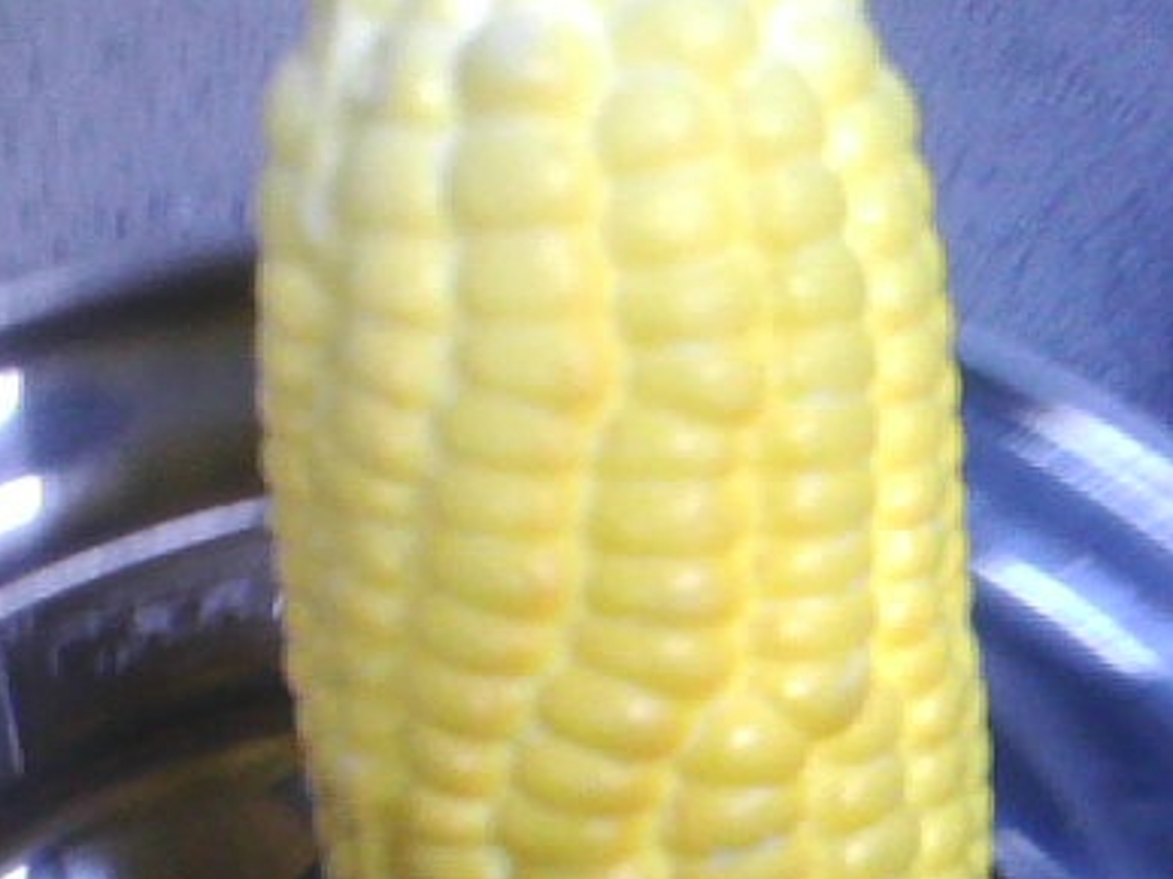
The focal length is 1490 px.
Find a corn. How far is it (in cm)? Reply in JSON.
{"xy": [616, 453], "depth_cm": 7.7}
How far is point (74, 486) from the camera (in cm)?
12.5
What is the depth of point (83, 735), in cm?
15.3
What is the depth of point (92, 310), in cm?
12.2
